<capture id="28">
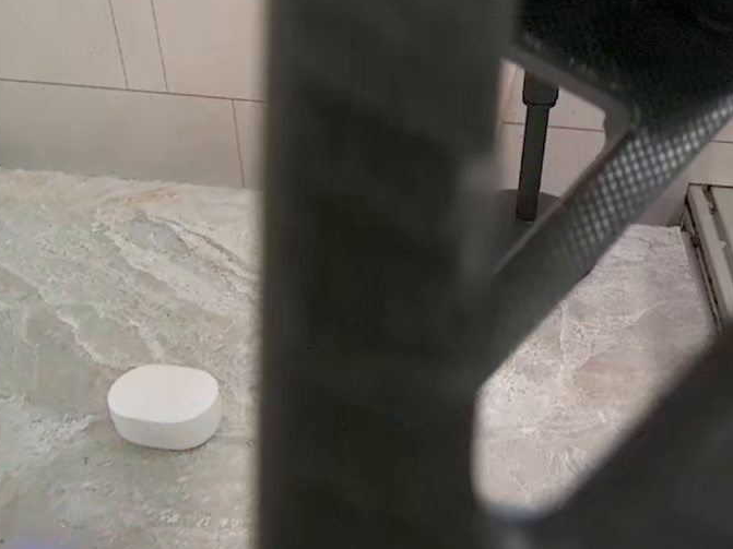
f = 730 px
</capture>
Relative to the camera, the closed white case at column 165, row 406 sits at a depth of sixteen inches.
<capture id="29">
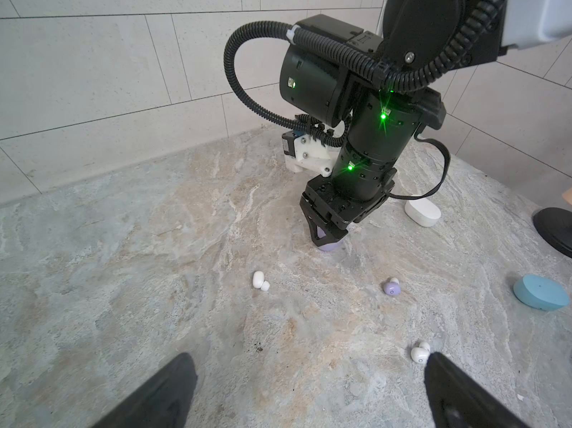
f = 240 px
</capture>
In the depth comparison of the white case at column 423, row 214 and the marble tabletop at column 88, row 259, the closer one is the marble tabletop.
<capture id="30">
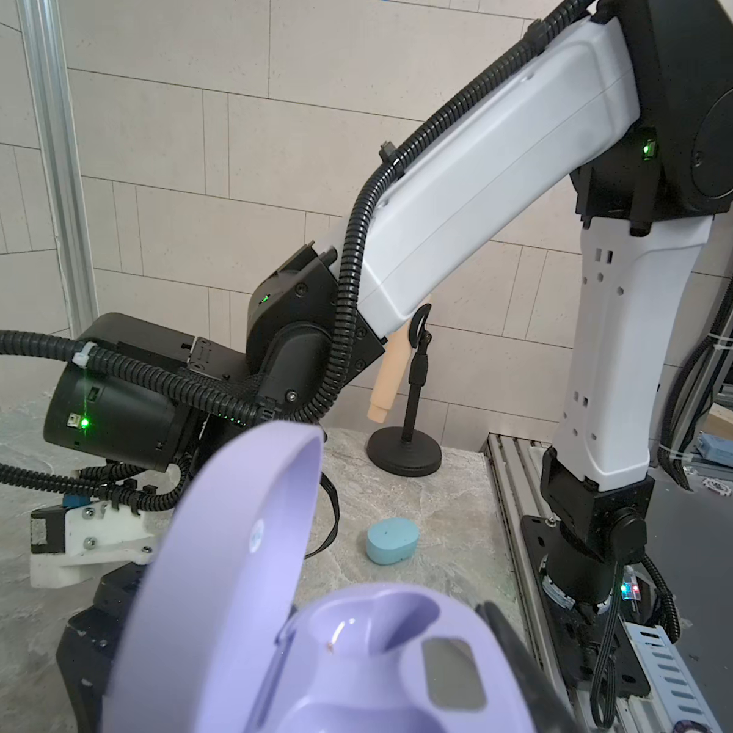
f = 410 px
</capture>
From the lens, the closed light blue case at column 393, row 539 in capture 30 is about seventeen inches away.
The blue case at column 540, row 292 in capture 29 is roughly two inches across.
